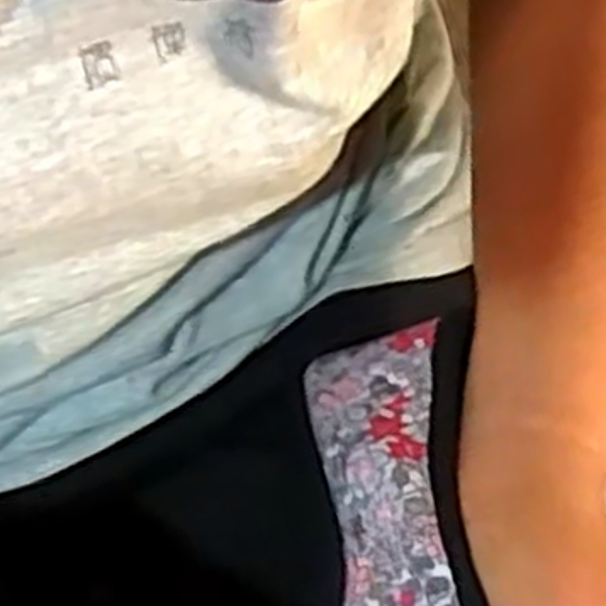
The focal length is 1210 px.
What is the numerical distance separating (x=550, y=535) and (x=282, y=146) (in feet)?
0.44

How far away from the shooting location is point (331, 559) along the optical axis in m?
0.38

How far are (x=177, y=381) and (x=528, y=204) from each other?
0.14 m

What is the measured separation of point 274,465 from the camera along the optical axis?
42.3cm

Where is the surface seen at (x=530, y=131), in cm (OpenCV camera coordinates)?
(7.2, -5.3, 40.2)

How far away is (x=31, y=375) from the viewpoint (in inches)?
15.66

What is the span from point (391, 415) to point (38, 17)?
0.16 metres

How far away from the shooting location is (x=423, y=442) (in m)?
0.37

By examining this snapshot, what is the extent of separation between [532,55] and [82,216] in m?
0.16

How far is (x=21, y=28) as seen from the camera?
0.960ft

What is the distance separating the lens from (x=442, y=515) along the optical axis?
1.147 ft

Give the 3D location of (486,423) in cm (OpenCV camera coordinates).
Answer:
(5.6, 3.7, 37.1)

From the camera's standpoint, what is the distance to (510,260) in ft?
1.29

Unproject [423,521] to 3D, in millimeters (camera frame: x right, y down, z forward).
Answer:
(35, 63, 346)

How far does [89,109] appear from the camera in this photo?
31.9 centimetres

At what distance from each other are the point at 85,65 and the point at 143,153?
29 mm

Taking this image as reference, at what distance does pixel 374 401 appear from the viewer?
39.1cm
